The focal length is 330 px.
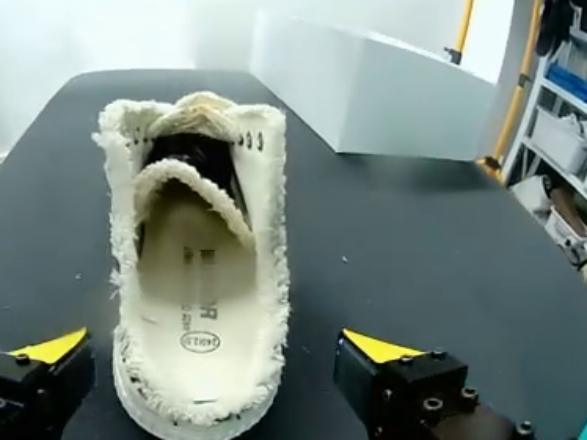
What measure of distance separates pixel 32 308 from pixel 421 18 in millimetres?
1885

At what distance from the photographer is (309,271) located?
22.2 centimetres

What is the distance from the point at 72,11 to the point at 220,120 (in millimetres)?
1410

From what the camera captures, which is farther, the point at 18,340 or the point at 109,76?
the point at 109,76

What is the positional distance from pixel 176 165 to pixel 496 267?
297 mm

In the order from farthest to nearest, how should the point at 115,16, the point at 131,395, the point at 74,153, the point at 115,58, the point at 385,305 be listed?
the point at 115,58 > the point at 115,16 > the point at 74,153 > the point at 385,305 > the point at 131,395

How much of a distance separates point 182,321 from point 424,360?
104mm

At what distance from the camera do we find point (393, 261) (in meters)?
0.251

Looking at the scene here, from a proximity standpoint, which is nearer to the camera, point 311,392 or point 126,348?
point 126,348

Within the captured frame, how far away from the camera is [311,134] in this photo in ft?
1.376

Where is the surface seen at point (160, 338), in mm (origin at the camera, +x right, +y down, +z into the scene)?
(-55, 52, 127)

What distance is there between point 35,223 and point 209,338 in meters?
0.170

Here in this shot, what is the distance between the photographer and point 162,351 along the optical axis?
0.403 ft

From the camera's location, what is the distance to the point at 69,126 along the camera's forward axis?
1.068ft

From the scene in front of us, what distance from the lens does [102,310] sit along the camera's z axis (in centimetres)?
15.5

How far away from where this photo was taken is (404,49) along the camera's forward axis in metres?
0.325

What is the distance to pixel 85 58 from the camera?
3.675 ft

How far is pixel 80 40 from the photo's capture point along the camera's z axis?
1055mm

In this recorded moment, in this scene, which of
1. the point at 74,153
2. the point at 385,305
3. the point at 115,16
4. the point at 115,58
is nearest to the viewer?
the point at 385,305

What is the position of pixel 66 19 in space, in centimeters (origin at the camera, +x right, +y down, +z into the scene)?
(-90.3, -87.8, 96.6)

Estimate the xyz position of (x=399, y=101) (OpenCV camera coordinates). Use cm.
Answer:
(13.4, -14.0, 36.9)

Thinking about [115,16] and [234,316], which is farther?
[115,16]

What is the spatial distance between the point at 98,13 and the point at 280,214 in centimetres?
145.4
